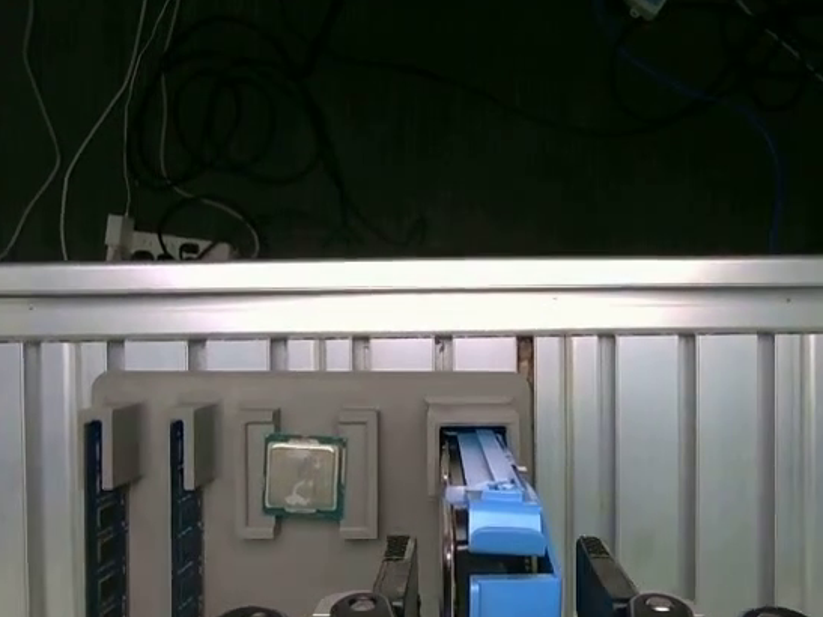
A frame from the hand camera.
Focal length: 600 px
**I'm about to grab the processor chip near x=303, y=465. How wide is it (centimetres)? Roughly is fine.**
About 3 cm

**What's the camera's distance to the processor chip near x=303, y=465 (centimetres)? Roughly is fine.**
About 27 cm

